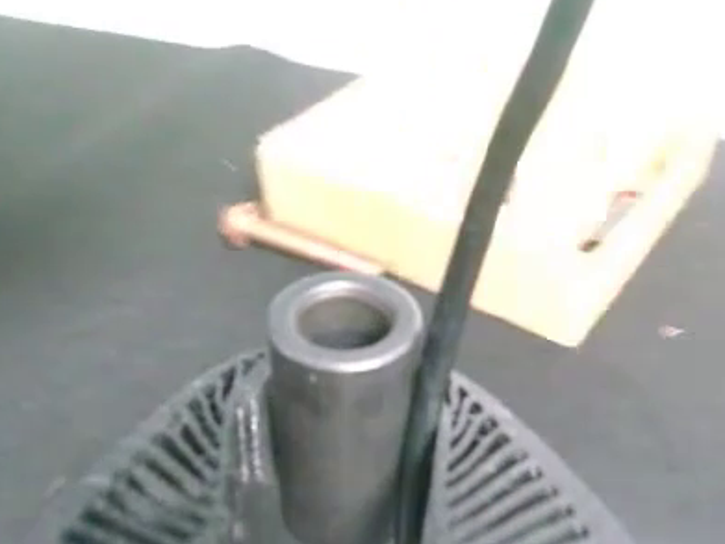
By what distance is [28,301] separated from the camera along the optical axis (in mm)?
349

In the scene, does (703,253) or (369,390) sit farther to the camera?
(703,253)

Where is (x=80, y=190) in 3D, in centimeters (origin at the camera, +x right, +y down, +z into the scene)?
(-14.0, -4.1, 41.8)

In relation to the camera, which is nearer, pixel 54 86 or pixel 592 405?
pixel 592 405

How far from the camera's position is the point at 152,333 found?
32.9cm

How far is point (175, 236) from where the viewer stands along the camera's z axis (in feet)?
1.260

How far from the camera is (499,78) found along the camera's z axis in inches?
17.66

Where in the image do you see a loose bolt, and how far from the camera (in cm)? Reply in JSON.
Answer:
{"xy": [303, 244], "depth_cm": 35.7}

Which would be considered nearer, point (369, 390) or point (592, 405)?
point (369, 390)

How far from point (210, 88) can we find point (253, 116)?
51 mm

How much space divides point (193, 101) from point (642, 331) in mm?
290

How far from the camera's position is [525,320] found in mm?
322

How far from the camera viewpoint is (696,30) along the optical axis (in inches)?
17.13

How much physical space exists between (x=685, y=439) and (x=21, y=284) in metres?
0.269

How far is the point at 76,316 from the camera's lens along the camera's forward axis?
34.0 centimetres

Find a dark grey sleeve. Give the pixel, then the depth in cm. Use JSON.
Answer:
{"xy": [332, 465], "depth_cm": 11.2}

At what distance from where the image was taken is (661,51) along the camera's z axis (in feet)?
1.466

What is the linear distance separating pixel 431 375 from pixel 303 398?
0.017 m

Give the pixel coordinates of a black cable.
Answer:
[496,164]

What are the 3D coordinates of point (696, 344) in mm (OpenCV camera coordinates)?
(132, 29, 337)
